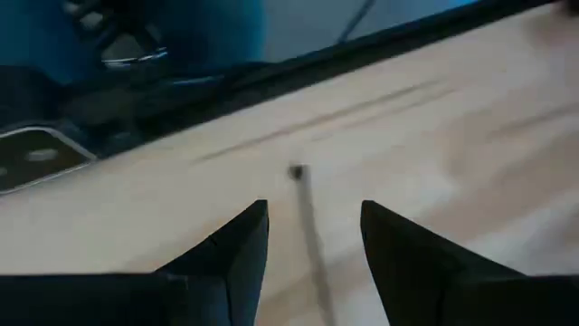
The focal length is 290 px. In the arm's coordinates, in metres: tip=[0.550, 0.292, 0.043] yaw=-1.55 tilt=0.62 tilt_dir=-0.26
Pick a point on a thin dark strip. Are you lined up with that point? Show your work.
Thin dark strip: pixel (308, 230)
Spot straight below the gripper: (294, 219)
Offset right in the image ≈ 0.007 m
Offset up in the image ≈ -0.005 m
Image right, in the arm's axes = (cos(yaw), sin(yaw)) = (cos(-1.55), sin(-1.55)) = (0.021, -1.000)
Image up, in the arm's axes = (-sin(yaw), cos(yaw)) = (1.000, 0.021)
Move = offset right × image right + offset up × image up = 0.007 × (0.021, -1.000) + (-0.005) × (1.000, 0.021) = (-0.005, -0.007) m
Goal = tip + move = (0.550, 0.292) + (-0.005, -0.007) = (0.545, 0.285) m
Length of the move = √((-0.005)² + (-0.007)²) = 0.009 m
Lined up (within 0.02 m)? 0.009 < 0.02, so yes
